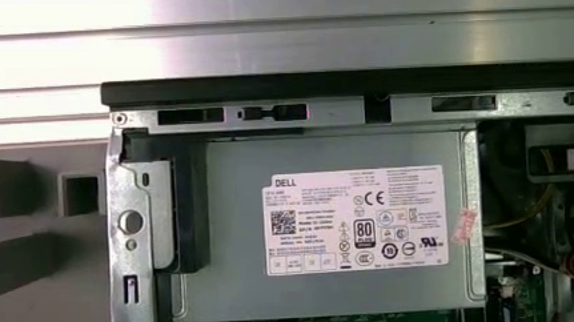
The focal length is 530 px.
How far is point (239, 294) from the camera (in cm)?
22.0
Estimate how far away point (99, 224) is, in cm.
37.1
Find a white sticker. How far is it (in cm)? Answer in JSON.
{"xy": [366, 218], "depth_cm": 22.3}
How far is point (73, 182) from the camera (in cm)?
33.8
